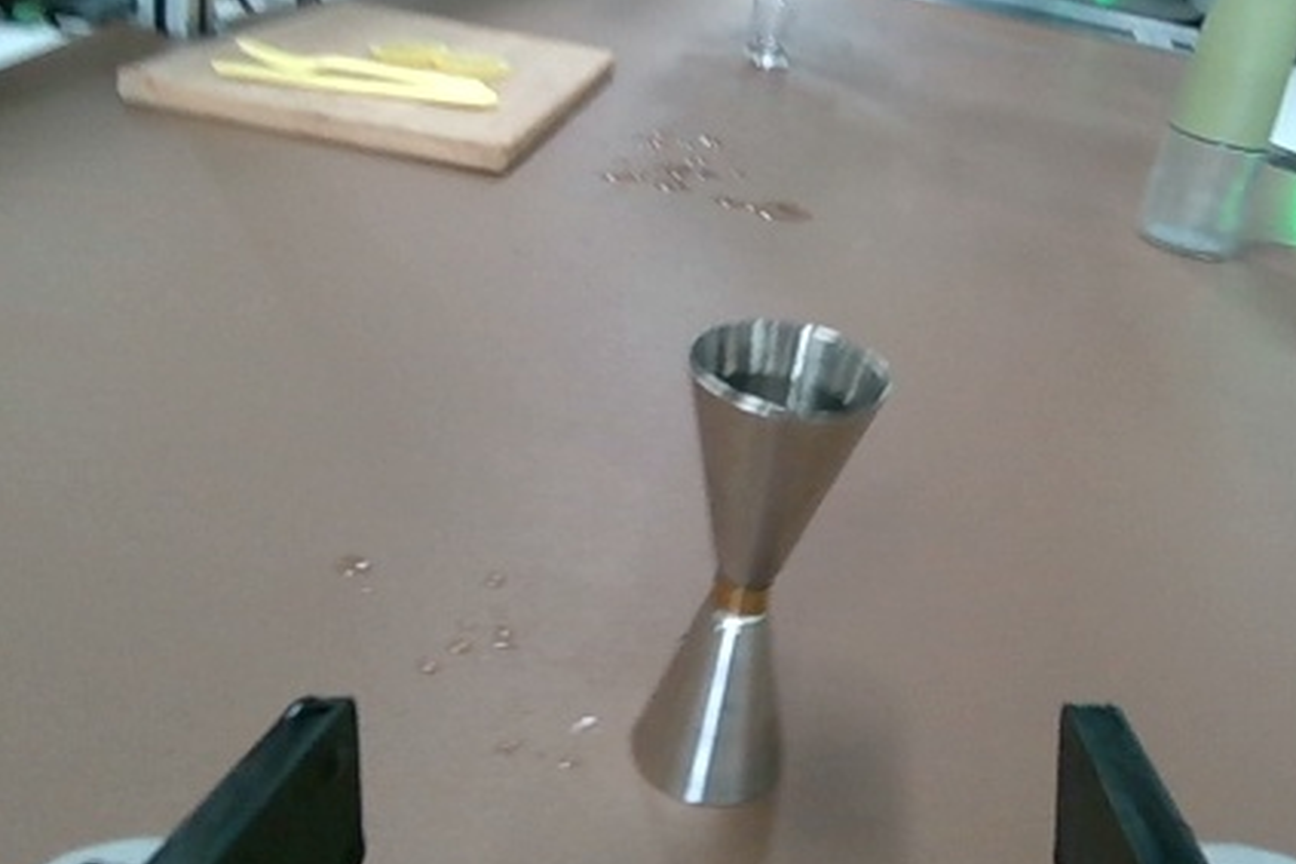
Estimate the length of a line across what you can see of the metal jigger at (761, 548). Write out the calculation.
True span ≈ 12.4 cm
Edge pixels: (723, 804), (796, 322)
Span in pixels = √((796 - 723)² + (804 - 322)²) = 487 px
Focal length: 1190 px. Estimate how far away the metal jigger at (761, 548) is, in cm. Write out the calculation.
Distance from the camera = focal length × true span / span in pixels = 1190 × 12.4 / 487 = 30.3 cm
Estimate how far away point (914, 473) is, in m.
0.48
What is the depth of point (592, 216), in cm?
68.3
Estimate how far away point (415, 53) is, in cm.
86.8
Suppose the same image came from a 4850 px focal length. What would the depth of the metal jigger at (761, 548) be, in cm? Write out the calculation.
Distance from the camera = focal length × true span / span in pixels = 4850 × 12.4 / 487 = 123.5 cm
